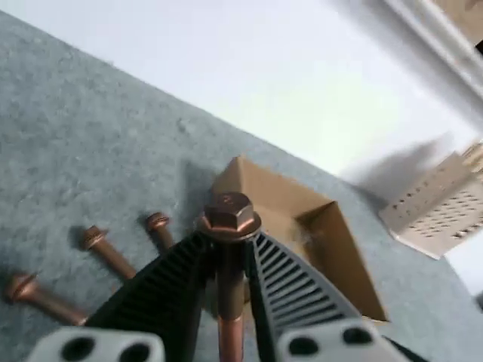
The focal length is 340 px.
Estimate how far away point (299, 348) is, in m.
0.075
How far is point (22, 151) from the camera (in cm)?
27.3
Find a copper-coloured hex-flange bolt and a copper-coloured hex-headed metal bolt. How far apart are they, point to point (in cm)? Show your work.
Copper-coloured hex-flange bolt: at (23, 288), depth: about 19.2 cm
Copper-coloured hex-headed metal bolt: at (156, 222), depth: about 28.5 cm
Difference in the image plane: about 5.7 cm
Depth difference = 28.5 - 19.2 = 9.3 cm
Total distance = sqrt(difference in the image plane^2 + depth difference^2) = sqrt(5.7^2 + 9.3^2) = 10.9 cm
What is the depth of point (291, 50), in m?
0.475
